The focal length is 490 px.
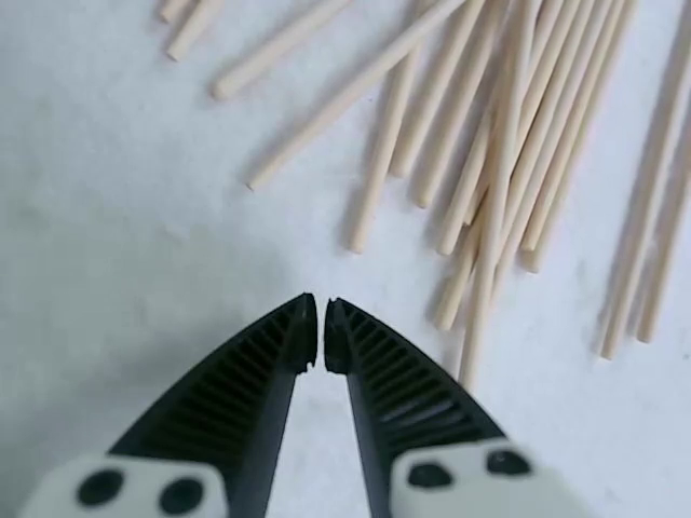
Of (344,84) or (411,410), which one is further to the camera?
(344,84)

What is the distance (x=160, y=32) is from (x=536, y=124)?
12.8cm

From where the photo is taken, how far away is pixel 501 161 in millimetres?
167

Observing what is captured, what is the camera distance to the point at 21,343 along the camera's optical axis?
5.12 inches

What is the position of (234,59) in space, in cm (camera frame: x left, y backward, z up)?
(3.2, -14.8, 5.8)

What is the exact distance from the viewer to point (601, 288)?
0.193 meters

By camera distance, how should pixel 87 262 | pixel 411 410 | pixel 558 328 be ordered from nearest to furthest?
pixel 411 410
pixel 87 262
pixel 558 328

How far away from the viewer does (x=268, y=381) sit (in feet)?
0.334

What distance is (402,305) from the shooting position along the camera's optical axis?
0.165 metres

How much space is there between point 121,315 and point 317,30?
105mm

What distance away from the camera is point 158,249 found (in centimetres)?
14.1

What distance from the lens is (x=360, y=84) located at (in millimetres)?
157

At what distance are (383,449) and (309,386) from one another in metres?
0.073

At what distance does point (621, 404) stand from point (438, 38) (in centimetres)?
15.7

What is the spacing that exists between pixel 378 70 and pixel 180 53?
0.199 feet

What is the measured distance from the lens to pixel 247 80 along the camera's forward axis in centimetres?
14.6

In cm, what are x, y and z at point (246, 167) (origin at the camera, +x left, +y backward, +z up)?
(2.8, -14.9, 2.6)

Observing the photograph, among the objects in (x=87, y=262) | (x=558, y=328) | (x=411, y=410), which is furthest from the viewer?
(x=558, y=328)

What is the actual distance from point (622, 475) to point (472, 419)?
14.7cm

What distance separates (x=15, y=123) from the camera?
0.131m

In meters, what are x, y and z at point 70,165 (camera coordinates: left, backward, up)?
(0.073, -0.134, 0.024)

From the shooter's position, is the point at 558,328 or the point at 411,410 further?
the point at 558,328
